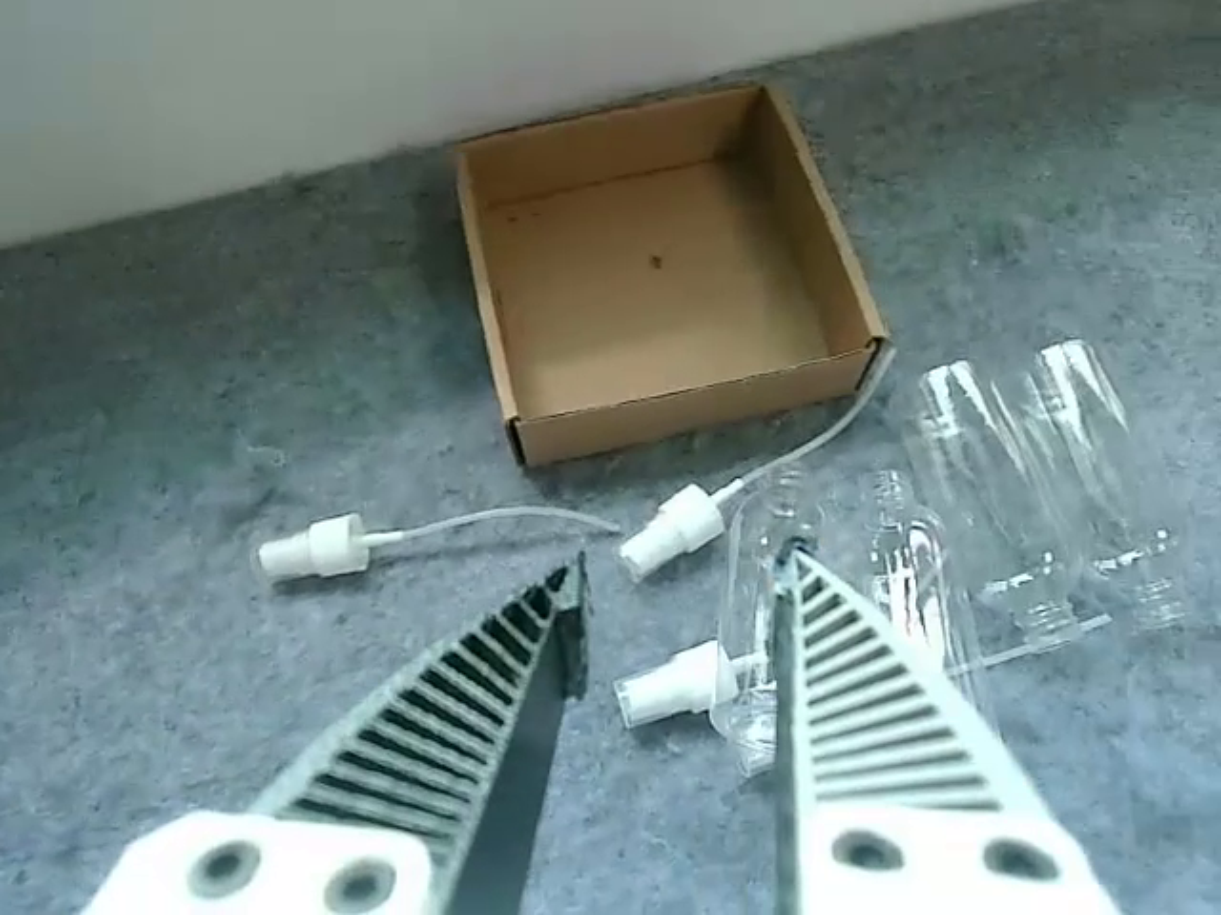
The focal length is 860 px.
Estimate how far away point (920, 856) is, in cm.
7.3
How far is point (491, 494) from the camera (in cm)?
36.9
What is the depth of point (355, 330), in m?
0.416
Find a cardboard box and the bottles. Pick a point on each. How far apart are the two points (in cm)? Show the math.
Cardboard box: at (659, 286), depth ~ 41.0 cm
Bottles: at (983, 475), depth ~ 35.3 cm
Difference across the image ~ 15.6 cm
Depth difference = 41.0 - 35.3 = 5.7 cm
Total distance = sqrt(difference across the image**2 + depth difference**2) = sqrt(15.6**2 + 5.7**2) = 16.6 cm
